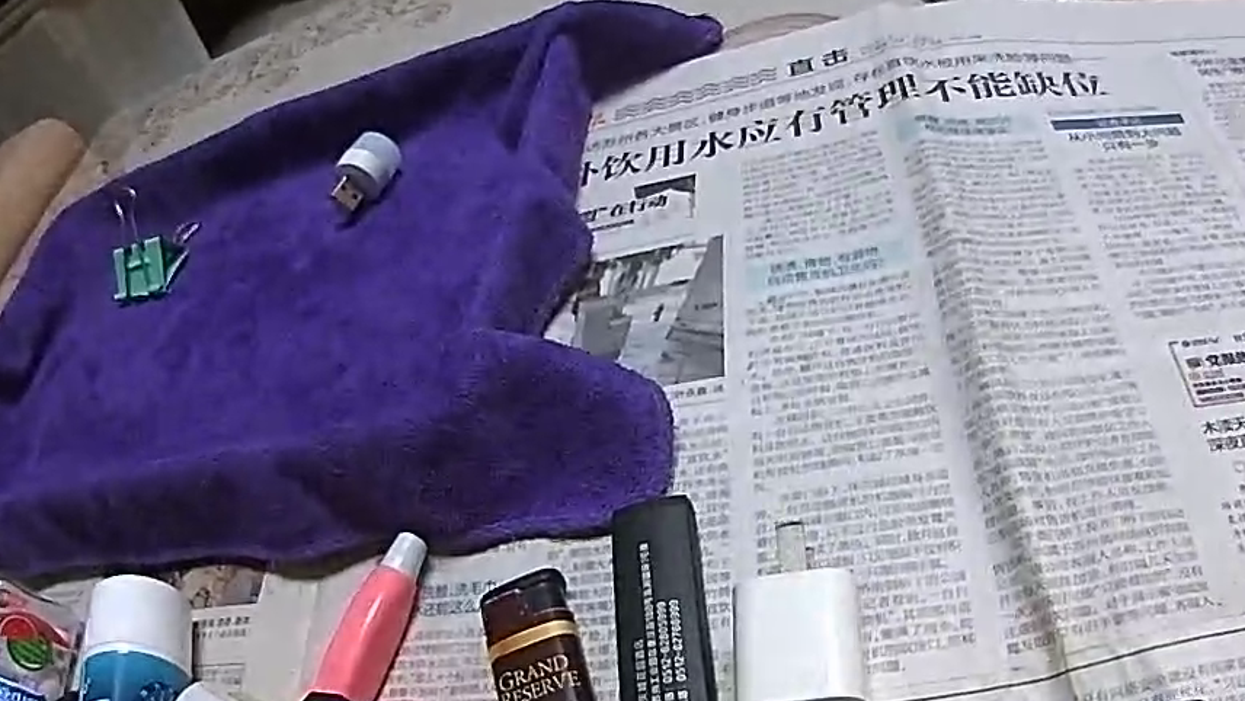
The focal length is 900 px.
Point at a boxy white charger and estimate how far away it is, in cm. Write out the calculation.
Pixel: (802, 656)
Opposite edges: (733, 643), (860, 629)
Size in the image = √((860 − 733)² + (643 − 629)²) = 128 px
Physical size ≈ 2.5 cm
Depth = focal length × physical size / size in the image = 900 × 2.5 / 128 = 17.6 cm
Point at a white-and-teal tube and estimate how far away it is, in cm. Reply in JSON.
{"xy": [130, 693], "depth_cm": 19.2}
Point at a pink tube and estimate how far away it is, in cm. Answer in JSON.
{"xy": [373, 620], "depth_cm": 20.7}
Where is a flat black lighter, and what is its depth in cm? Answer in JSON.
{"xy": [671, 663], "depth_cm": 18.8}
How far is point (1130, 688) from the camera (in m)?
0.169
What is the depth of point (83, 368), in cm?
33.0
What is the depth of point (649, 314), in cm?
26.4
